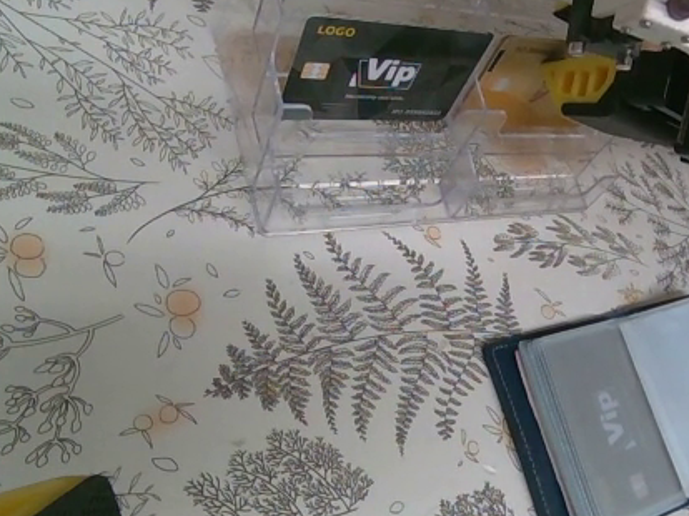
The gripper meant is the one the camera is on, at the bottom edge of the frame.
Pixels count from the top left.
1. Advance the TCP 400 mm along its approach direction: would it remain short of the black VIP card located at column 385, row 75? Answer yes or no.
No.
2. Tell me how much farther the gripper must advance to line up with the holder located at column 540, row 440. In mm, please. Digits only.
163
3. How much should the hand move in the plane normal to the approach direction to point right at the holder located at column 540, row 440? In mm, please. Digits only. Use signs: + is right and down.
53, 130
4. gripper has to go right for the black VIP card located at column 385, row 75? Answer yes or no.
No.
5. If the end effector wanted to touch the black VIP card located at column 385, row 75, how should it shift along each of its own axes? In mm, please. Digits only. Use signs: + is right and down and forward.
-18, -24, 217
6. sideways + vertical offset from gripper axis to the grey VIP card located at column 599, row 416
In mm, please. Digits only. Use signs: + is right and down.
84, 130
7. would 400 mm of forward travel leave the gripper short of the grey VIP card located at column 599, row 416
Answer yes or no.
No.
